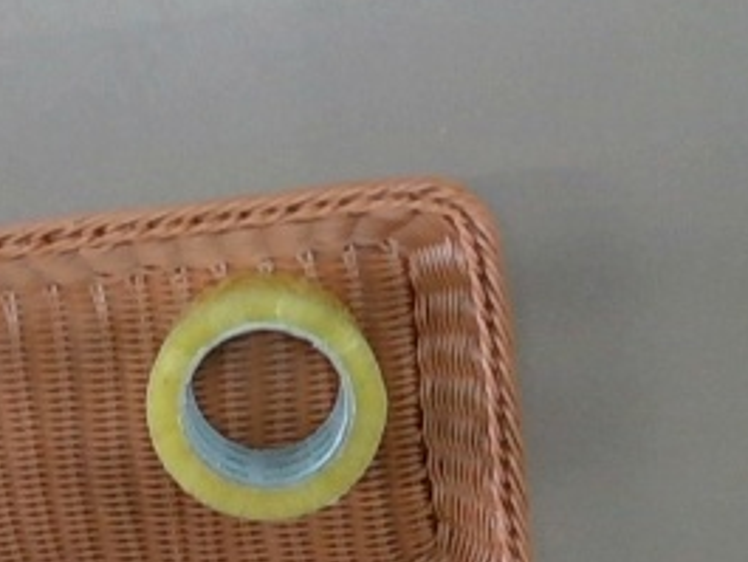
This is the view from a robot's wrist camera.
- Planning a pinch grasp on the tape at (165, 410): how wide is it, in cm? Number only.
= 11
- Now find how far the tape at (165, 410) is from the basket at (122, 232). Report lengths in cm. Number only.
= 8
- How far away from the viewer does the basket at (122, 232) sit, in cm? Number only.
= 49
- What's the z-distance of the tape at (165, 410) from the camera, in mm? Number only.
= 508
